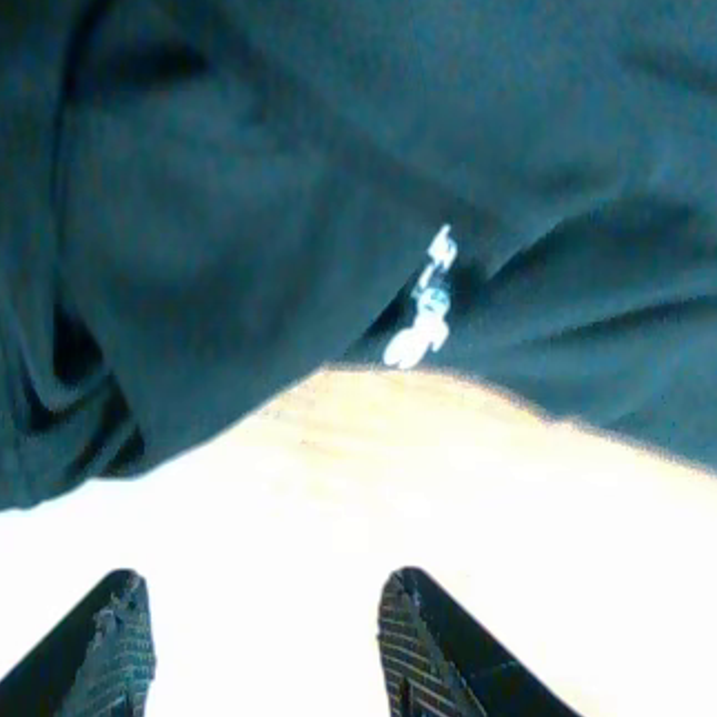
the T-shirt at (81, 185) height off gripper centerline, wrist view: up 2.9 centimeters
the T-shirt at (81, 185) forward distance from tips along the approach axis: 11.1 centimeters
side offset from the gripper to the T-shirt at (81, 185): left 4.6 centimeters
